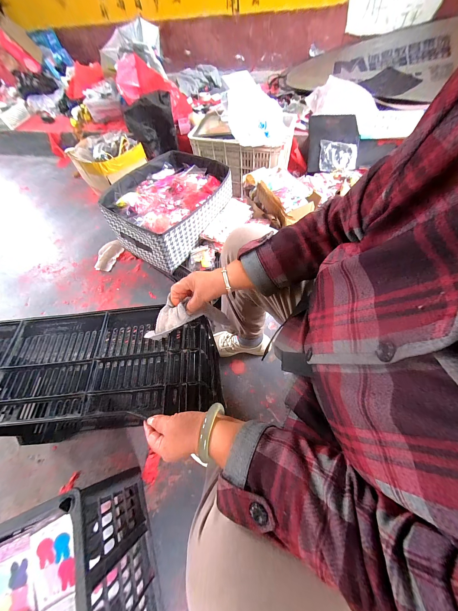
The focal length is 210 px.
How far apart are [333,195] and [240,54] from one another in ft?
6.150

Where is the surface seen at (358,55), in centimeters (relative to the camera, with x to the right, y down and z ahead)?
(100.0, -193.3, 161.2)

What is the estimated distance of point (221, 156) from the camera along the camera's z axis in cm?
109.9

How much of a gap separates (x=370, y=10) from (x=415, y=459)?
268.4cm

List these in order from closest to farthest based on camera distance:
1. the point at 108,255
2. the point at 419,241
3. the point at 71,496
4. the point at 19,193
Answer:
the point at 419,241, the point at 71,496, the point at 108,255, the point at 19,193

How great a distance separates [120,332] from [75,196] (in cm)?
164.3

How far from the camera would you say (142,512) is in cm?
56.2

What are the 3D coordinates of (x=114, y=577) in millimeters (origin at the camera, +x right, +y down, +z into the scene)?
(-230, 545, 418)

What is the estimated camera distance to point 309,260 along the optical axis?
327mm

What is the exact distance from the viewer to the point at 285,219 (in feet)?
2.639

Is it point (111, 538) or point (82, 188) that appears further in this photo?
point (82, 188)

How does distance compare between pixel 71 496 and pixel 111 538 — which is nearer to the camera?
pixel 71 496

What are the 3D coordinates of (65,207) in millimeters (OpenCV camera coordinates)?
(-1171, -699, 1490)

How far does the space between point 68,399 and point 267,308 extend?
0.428 metres

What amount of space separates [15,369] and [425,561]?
59.8cm

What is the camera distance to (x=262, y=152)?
1.052m

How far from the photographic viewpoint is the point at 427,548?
0.454 ft

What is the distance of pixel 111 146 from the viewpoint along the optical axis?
1.170 meters

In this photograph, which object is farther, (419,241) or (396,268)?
(396,268)

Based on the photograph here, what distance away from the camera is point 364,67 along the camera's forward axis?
1.574 metres

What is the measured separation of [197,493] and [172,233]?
76.9 cm

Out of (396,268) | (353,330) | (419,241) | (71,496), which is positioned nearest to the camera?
(419,241)

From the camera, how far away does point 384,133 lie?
1331 millimetres
